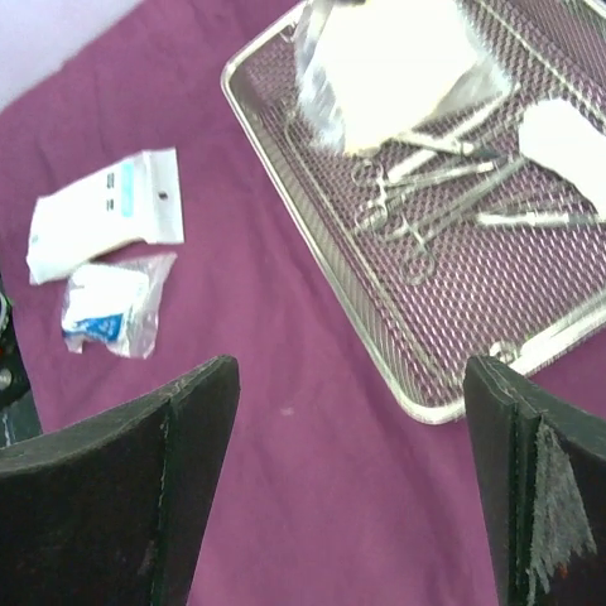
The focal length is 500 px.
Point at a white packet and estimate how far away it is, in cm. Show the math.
Pixel: (128, 202)
Opposite edges: (29, 236), (179, 192)
Apparent size = sqrt((179 - 29)**2 + (236 - 192)**2) = 156 px
Actual size ~ 15.5 cm
Depth = focal length * actual size / apparent size = 500 * 15.5 / 156 = 49.7 cm
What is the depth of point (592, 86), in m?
0.37
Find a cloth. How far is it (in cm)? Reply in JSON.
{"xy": [346, 504], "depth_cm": 35.5}
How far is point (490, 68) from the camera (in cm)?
20.7
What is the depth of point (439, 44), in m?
0.21
